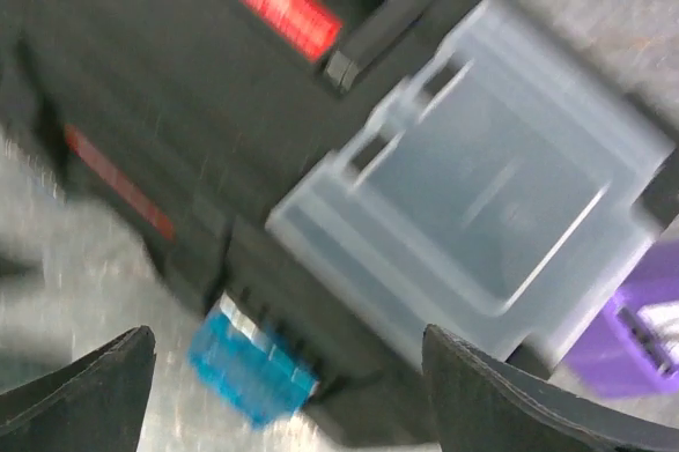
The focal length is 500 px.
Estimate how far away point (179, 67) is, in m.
0.20
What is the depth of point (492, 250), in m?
0.20
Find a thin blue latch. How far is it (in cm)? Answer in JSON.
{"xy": [264, 382], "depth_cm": 25.0}
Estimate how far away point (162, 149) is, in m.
0.19
